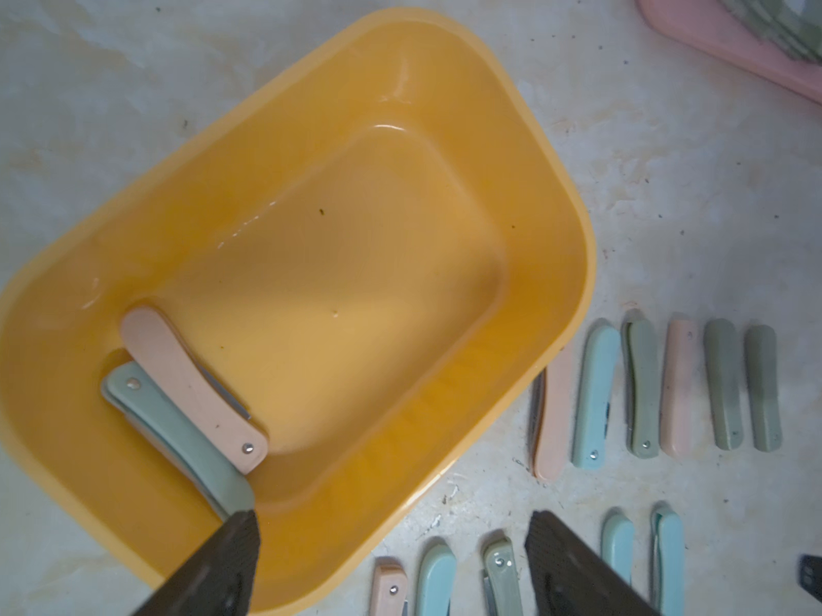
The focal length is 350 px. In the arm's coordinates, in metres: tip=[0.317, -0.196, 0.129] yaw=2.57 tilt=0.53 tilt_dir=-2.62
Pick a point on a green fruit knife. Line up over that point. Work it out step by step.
Green fruit knife: at (176, 426)
Going straight down, the gripper lands at: (329, 410)
Error right in the picture ≈ -0.079 m
Error up in the picture ≈ 0.000 m
Picture right, in the arm's axes = (cos(yaw), sin(yaw)) = (cos(2.57), sin(2.57)) = (-0.841, 0.541)
Picture up, in the arm's axes = (-sin(yaw), cos(yaw)) = (-0.541, -0.841)
Move = error right * picture right + error up * picture up = -0.079 * (-0.841, 0.541) + 0.000 * (-0.541, -0.841) = (0.066, -0.043) m
New position = tip + move = (0.317, -0.196) + (0.066, -0.043) = (0.383, -0.239) m
Length of the move = sqrt(0.066^2 + (-0.043)^2) = 0.079 m
Lined up before moving (within 0.02 m)? 0.079 >= 0.02, so no
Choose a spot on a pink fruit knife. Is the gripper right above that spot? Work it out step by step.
Pink fruit knife: at (192, 389)
Going straight down, the gripper lands at: (329, 410)
Error right in the picture ≈ -0.072 m
Error up in the picture ≈ 0.018 m
Picture right, in the arm's axes = (cos(yaw), sin(yaw)) = (cos(2.57), sin(2.57)) = (-0.841, 0.541)
Picture up, in the arm's axes = (-sin(yaw), cos(yaw)) = (-0.541, -0.841)
Move = error right * picture right + error up * picture up = -0.072 * (-0.841, 0.541) + 0.018 * (-0.541, -0.841) = (0.051, -0.054) m
New position = tip + move = (0.317, -0.196) + (0.051, -0.054) = (0.368, -0.250) m
Length of the move = sqrt(0.051^2 + (-0.054)^2) = 0.074 m
Lined up (within 0.02 m)? 0.074 >= 0.02, so no
